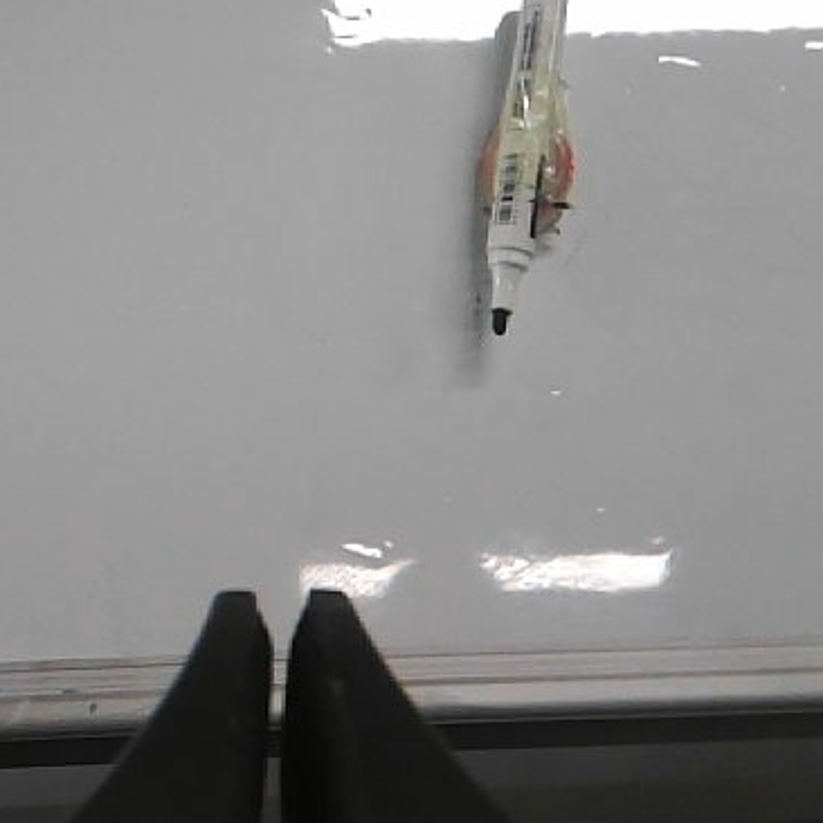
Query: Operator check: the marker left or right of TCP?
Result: right
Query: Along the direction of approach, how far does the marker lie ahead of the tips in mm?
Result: 243
